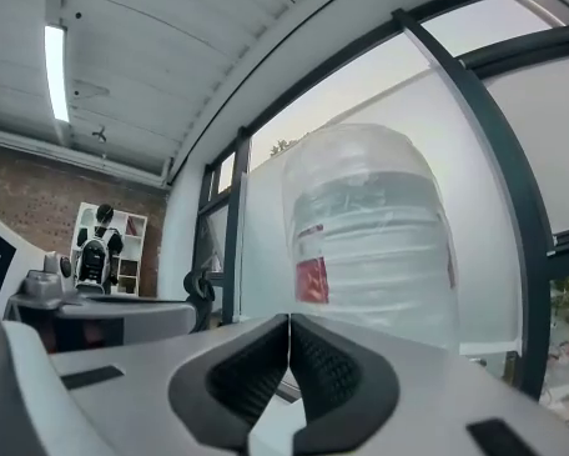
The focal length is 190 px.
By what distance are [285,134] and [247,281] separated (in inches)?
47.09

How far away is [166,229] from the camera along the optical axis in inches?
101.81

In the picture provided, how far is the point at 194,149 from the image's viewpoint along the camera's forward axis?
2198 millimetres

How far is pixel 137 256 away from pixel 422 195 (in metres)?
3.335

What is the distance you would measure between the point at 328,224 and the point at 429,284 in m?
0.137

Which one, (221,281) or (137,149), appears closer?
(221,281)

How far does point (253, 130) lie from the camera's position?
176.0cm

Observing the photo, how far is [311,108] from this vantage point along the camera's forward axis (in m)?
1.218

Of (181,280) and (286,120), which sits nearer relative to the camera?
(286,120)

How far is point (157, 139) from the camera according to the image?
2192 millimetres

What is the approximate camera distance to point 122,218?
7.785ft

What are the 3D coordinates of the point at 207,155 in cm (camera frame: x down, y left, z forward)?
(-94.8, 101.8, 228.4)

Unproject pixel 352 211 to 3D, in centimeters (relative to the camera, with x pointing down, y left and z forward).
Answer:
(-1.9, -8.0, 21.3)

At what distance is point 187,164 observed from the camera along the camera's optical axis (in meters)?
2.299

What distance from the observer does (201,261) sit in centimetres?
215.9

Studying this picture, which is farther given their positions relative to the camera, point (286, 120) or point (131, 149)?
point (131, 149)

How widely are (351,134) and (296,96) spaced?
1444 mm

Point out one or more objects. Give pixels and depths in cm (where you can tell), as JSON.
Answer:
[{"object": "white shelf", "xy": [130, 249], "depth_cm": 239.3}, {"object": "ceiling light strip", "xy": [56, 71]}, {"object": "brick wall", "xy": [24, 191]}]
